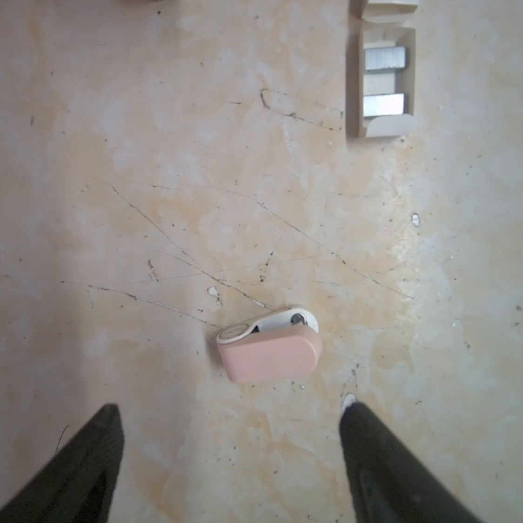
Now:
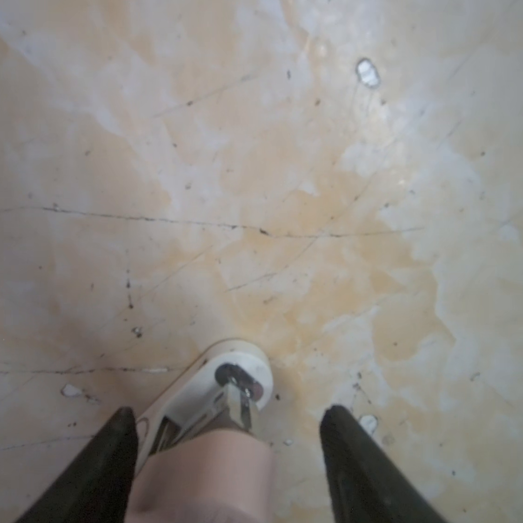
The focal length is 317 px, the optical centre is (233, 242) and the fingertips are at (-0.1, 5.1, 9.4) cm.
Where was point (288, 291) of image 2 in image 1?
[341, 297]
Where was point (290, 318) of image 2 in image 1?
[336, 312]
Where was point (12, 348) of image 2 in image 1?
[201, 254]
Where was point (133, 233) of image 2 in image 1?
[287, 232]
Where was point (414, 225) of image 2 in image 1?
[413, 296]
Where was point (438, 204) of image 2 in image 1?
[427, 292]
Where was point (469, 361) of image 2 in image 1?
[418, 390]
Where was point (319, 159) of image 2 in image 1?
[382, 244]
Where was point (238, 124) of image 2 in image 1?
[354, 211]
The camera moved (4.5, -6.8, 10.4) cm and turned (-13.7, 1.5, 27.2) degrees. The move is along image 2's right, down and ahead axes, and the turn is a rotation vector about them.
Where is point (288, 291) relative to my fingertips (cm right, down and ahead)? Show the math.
Match in image 1: (341, 297)
Lens distortion: small
Without the rotation = (341, 297) rotated by (13.7, -1.5, -27.2) degrees = (328, 170)
Parallax in y = 170 − 291 = -121 px
Pixels from centre = 170 − 242 = -72 px
Depth = (focal length × move down − pixels from centre × move ahead) ÷ parallax = (317 × (-6.8) − (-72) × 10.4) ÷ (-121) = (-2155.6 − (-748.8)) ÷ (-121) = -1406.8 ÷ (-121) = 11.6 cm
Right of the camera = (x − centre x) × depth ÷ focal length = (288 − 233) × 11.6 ÷ 317 = 2.0 cm
Down from the camera = (y − centre y) × depth ÷ focal length = (291 − 242) × 11.6 ÷ 317 = 1.8 cm
Offset = (right, down, depth) − fingertips = (2.0, 1.8, 11.6) − (-0.1, 5.1, 9.4) = (2.1, -3.3, 2.2) cm
Would the fingertips close on that exact spot? no
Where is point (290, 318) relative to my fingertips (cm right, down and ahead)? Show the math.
Match in image 1: (336, 312)
Lens distortion: small
Without the rotation = (336, 312) rotated by (13.7, -1.5, -27.2) degrees = (329, 186)
Parallax in y = 186 − 318 = -132 px
Pixels from centre = 186 − 242 = -56 px
Depth = (focal length × move down − pixels from centre × move ahead) ÷ parallax = (317 × (-6.8) − (-56) × 10.4) ÷ (-132) = (-2155.6 − (-582.4)) ÷ (-132) = -1573.2 ÷ (-132) = 11.9 cm
Right of the camera ≈ 2.2 cm
Down from the camera ≈ 2.7 cm
Offset = (right, down, depth) − fingertips = (2.2, 2.7, 11.9) − (-0.1, 5.1, 9.4) = (2.3, -2.4, 2.5) cm
Would the fingertips close on that exact spot? no
